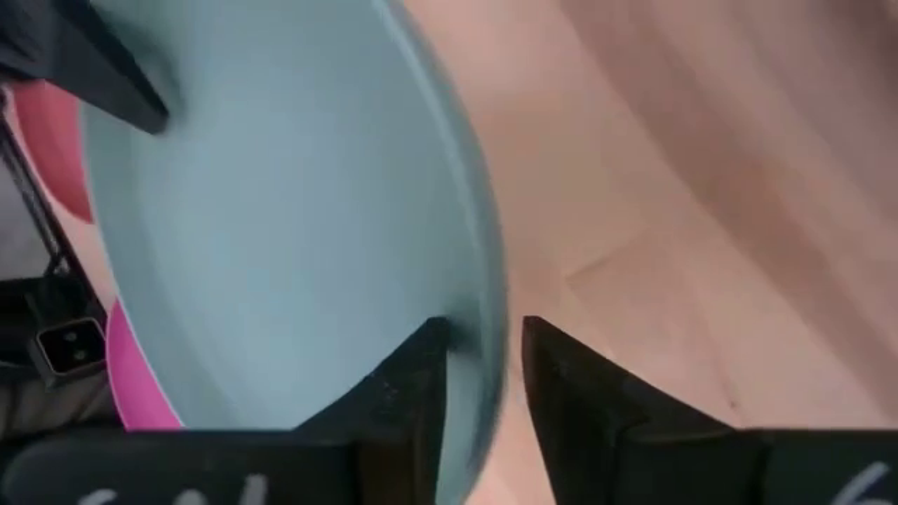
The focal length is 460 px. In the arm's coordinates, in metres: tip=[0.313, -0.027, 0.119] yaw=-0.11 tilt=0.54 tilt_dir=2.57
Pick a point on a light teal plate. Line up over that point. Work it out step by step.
Light teal plate: pixel (298, 215)
Going straight down, the gripper lands at: (490, 333)
Gap right in the picture ≈ -0.073 m
Gap up in the picture ≈ 0.027 m
Picture right, in the arm's axes = (cos(yaw), sin(yaw)) = (cos(-0.11), sin(-0.11)) = (0.994, -0.110)
Picture up, in the arm's axes = (-sin(yaw), cos(yaw)) = (0.110, 0.994)
Move = gap right × picture right + gap up × picture up = -0.073 × (0.994, -0.110) + 0.027 × (0.110, 0.994) = (-0.070, 0.035) m
Goal = tip + move = (0.313, -0.027) + (-0.070, 0.035) = (0.243, 0.008) m
Distance to move = √((-0.070)² + 0.035²) = 0.078 m
Lined up before the move (within 0.02 m)? 0.078 ≥ 0.02, so no
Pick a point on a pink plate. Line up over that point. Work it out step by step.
Pink plate: pixel (142, 404)
Going straight down, the gripper lands at: (490, 333)
Gap right in the picture ≈ -0.361 m
Gap up in the picture ≈ -0.142 m
Picture right, in the arm's axes = (cos(yaw), sin(yaw)) = (cos(-0.11), sin(-0.11)) = (0.994, -0.110)
Picture up, in the arm's axes = (-sin(yaw), cos(yaw)) = (0.110, 0.994)
Move = gap right × picture right + gap up × picture up = -0.361 × (0.994, -0.110) + (-0.142) × (0.110, 0.994) = (-0.374, -0.101) m
Goal = tip + move = (0.313, -0.027) + (-0.374, -0.101) = (-0.061, -0.128) m
Distance to move = √((-0.374)² + (-0.101)²) = 0.387 m
Lined up before the move (within 0.02 m)? 0.387 ≥ 0.02, so no
